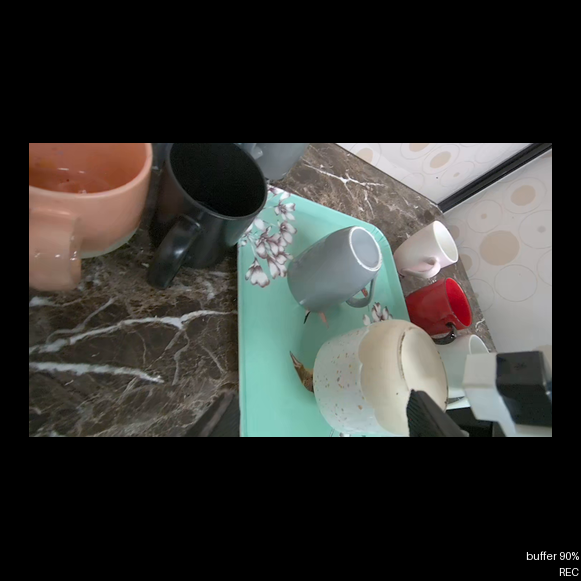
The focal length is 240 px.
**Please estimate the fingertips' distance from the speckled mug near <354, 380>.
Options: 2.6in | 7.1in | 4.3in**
4.3in

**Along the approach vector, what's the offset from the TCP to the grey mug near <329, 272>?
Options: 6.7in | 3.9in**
6.7in

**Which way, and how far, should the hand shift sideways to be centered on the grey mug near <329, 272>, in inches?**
Right by 0.2in

